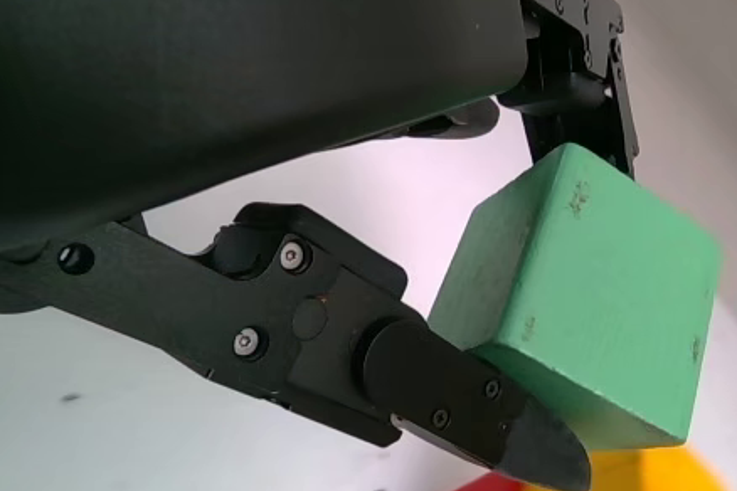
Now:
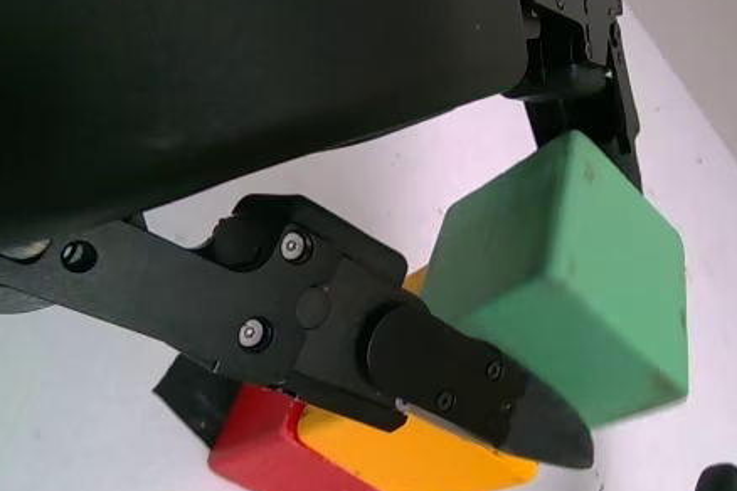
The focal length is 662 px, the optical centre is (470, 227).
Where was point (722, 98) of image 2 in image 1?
[727, 259]
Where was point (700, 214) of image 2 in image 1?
[728, 367]
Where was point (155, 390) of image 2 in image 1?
out of view
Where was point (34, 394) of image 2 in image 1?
out of view
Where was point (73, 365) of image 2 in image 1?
out of view
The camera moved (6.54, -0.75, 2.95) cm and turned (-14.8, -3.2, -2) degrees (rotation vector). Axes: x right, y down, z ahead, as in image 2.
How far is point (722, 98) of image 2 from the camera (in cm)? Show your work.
In image 1: (727, 259)
Lens distortion: small
With the camera's turn undone = (727, 259) rotated by (14.8, 3.2, 2) degrees = (778, 95)
Parallax in x = 778 - 722 = 56 px
Pixels from centre = 778 - 470 = 308 px
Depth = (focal length * move right - pixels from centre * move ahead) / parallax = (662 * 6.54 - 308 * 2.95) / 56 = (4329.48 - 908.6) / 56 = 3420.88 / 56 = 61.1 cm
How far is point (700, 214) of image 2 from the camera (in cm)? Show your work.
In image 1: (728, 367)
Lens distortion: small
With the camera's turn undone = (728, 367) rotated by (14.8, 3.2, 2) degrees = (763, 205)
Parallax in x = 763 - 700 = 63 px
Pixels from centre = 763 - 470 = 293 px
Depth = (focal length * move right - pixels from centre * move ahead) / parallax = (662 * 6.54 - 293 * 2.95) / 63 = (4329.48 - 864.35) / 63 = 3465.13 / 63 = 55.0 cm
